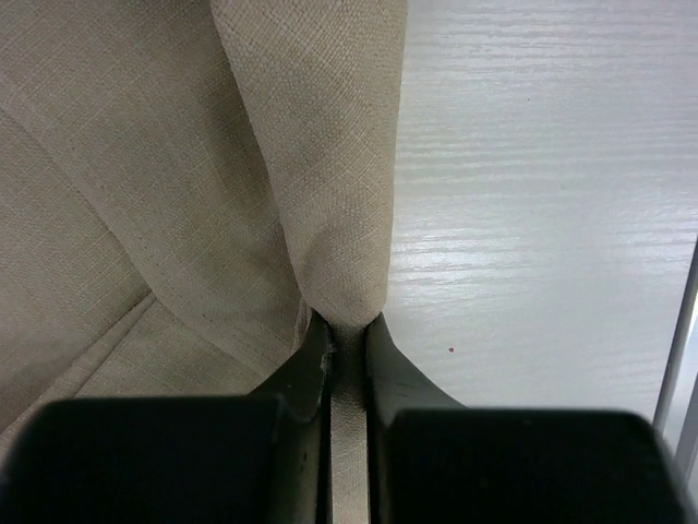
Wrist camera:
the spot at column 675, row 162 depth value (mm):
146
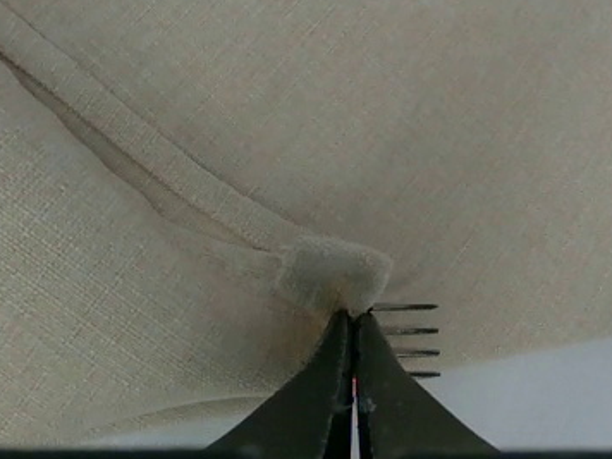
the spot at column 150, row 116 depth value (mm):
183
